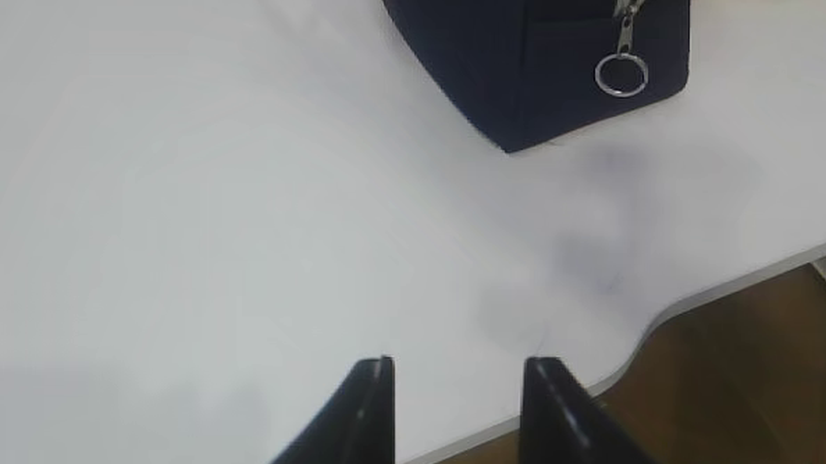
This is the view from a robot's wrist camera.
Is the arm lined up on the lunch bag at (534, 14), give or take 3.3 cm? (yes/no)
No
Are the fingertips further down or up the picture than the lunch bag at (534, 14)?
Down
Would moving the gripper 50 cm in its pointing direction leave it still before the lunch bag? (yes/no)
No
